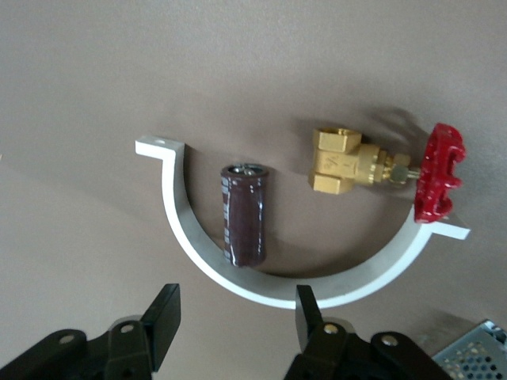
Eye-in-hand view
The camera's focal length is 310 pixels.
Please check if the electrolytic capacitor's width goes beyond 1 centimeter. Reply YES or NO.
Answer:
YES
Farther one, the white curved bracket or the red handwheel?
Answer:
Looks like the white curved bracket.
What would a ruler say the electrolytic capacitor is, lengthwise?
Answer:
Approximately 6.6 centimeters.
